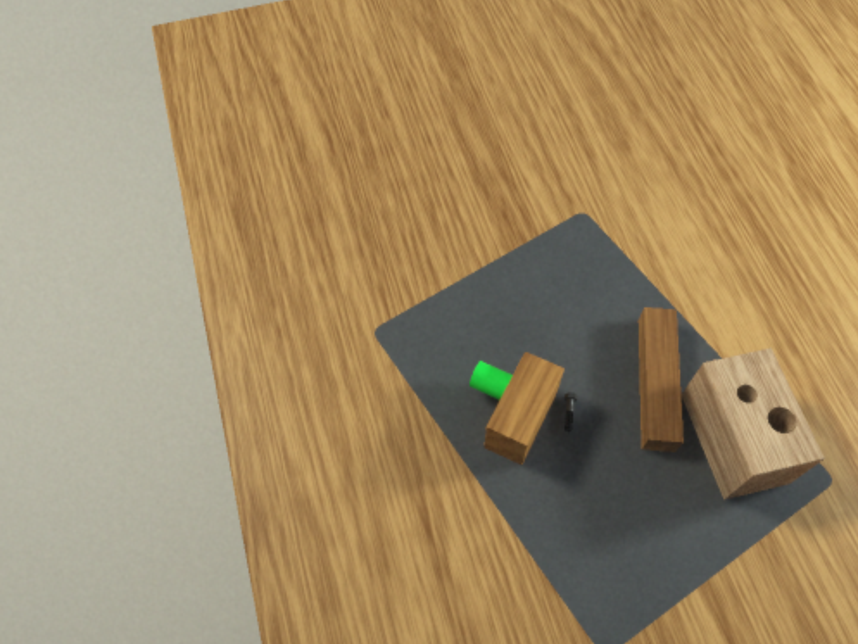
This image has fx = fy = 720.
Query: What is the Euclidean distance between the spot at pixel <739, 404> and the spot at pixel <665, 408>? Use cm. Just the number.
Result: 5.7
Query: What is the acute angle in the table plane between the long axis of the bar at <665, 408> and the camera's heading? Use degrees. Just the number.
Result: 9
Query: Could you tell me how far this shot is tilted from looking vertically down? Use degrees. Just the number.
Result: 30
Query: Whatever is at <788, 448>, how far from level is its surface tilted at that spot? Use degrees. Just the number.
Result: 0
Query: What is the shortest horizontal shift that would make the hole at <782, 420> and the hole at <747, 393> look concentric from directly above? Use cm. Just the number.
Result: 2.9
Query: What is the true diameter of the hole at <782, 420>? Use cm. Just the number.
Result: 2.0
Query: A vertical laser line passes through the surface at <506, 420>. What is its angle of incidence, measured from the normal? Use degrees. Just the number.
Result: 0
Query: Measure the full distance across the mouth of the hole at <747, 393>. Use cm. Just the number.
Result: 1.5
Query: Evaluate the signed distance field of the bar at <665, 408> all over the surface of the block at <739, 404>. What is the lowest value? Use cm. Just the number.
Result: 0.7
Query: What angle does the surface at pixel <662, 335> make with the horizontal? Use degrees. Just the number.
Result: 0
